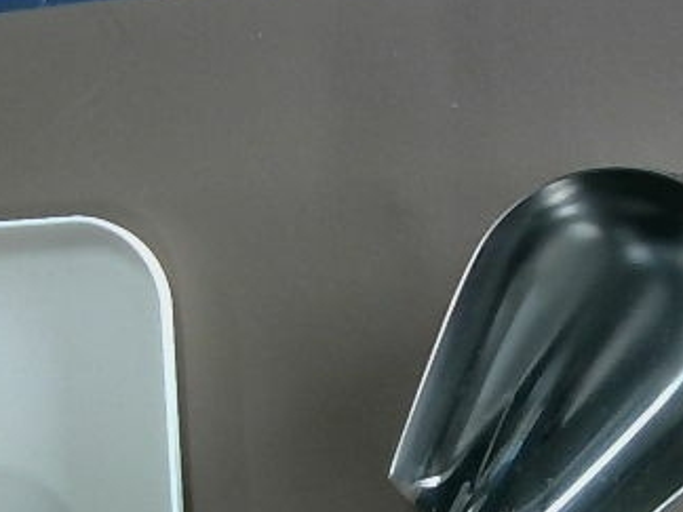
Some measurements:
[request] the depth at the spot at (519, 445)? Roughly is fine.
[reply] Approximately 31 cm.
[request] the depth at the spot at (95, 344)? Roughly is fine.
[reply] Approximately 37 cm.
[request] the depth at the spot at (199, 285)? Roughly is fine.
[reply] Approximately 37 cm.
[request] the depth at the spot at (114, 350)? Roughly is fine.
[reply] Approximately 37 cm.
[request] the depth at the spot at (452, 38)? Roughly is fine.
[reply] Approximately 34 cm.
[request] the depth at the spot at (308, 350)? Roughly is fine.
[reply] Approximately 36 cm.
